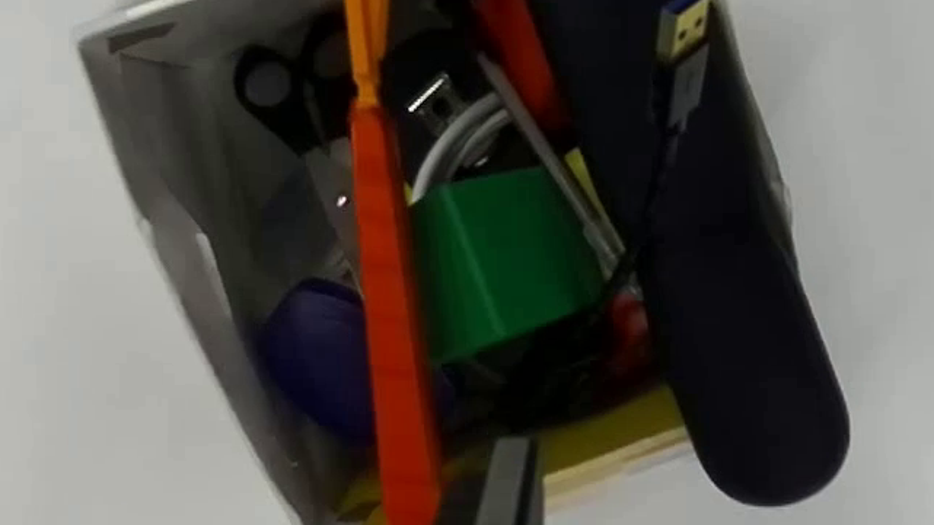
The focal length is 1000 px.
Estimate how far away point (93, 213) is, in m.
0.391
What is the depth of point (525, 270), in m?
0.312
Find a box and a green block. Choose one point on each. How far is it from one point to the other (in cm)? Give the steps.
Box: at (203, 161), depth ≈ 35.6 cm
Green block: at (507, 267), depth ≈ 30.7 cm
Offset in the image plane ≈ 12.1 cm
Depth offset = 35.6 - 30.7 = 4.9 cm
Distance = sqrt(offset in the image plane^2 + depth offset^2) = sqrt(12.1^2 + 4.9^2) = 13.1 cm
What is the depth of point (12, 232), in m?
0.391
